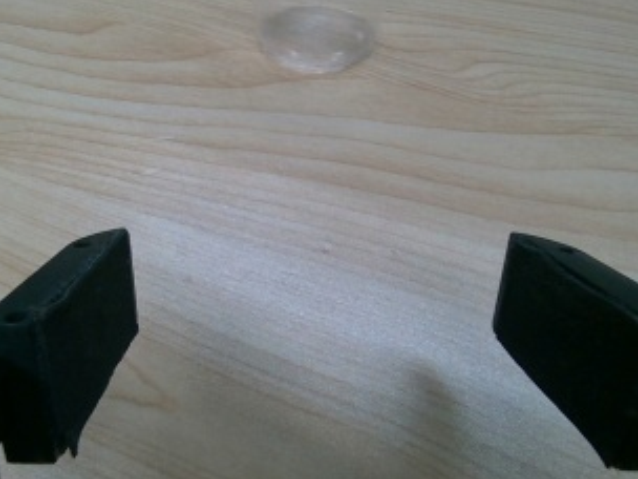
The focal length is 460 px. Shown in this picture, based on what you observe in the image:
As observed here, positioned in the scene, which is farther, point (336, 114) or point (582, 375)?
point (336, 114)

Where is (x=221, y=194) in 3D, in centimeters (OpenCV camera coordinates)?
(-3.2, -1.5, 14.6)

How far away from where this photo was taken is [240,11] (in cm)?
19.8

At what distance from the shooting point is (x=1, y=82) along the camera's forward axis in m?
0.168

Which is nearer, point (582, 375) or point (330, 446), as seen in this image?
point (582, 375)

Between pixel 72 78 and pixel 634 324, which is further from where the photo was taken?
pixel 72 78

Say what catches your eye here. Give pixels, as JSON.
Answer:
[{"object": "small clear round disc", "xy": [315, 38]}]

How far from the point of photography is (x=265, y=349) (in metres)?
0.120

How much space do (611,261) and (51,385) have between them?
0.486 feet

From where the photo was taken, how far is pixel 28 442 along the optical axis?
6.3 centimetres

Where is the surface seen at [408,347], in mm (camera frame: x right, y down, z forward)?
(23, 29, 123)

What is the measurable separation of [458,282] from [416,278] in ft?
0.039

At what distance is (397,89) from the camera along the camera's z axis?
17.6 cm

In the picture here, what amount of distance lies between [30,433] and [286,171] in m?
0.108

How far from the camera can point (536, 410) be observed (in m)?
0.118

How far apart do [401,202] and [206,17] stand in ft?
0.405

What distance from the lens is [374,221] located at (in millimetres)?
144

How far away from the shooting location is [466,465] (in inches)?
4.32
